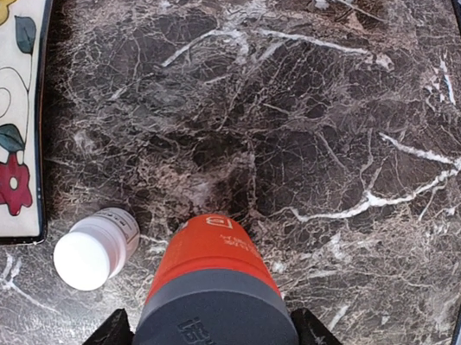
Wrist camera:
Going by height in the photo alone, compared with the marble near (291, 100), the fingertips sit lower.
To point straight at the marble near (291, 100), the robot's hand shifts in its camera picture up.
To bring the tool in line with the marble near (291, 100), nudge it right.
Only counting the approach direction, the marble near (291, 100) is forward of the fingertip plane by 0.122 m.
